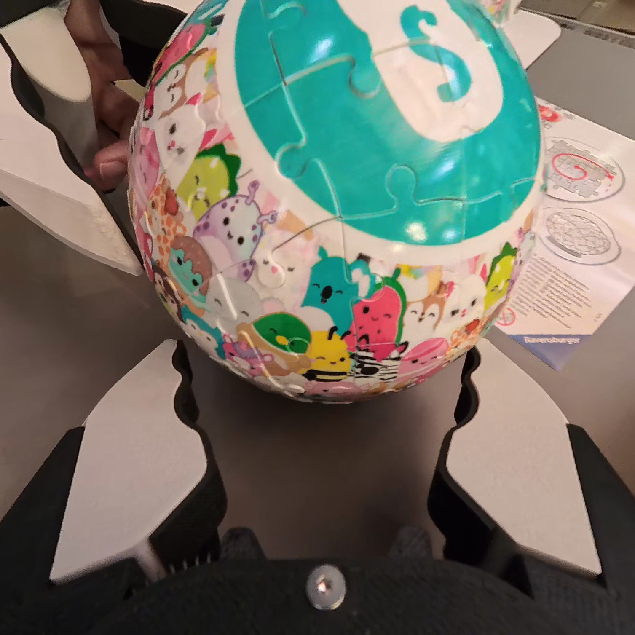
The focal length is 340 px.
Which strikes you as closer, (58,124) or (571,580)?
(571,580)

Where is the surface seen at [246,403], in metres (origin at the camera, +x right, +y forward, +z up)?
(-0.033, 0.163, -0.044)

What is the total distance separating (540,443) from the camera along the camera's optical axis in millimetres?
73

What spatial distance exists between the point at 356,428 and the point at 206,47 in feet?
0.453

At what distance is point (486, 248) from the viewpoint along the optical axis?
75mm

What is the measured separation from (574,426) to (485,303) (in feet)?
0.121

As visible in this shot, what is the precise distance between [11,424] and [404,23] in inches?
8.44

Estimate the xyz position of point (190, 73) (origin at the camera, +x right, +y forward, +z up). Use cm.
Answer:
(-2.4, 7.4, 4.7)

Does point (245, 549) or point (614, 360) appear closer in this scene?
point (245, 549)

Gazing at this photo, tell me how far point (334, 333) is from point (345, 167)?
3.3 centimetres

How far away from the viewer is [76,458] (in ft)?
0.245

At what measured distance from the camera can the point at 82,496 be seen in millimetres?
66

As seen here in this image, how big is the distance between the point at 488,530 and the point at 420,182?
0.066 m

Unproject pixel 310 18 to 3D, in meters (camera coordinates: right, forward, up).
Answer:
(-0.001, 0.068, 0.053)

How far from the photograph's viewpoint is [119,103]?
0.627ft

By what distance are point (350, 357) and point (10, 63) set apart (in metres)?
0.135

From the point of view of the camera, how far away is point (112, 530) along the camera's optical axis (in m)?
0.059

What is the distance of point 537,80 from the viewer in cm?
30.5

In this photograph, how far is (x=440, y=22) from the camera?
2.78 inches

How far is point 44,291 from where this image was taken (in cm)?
20.6
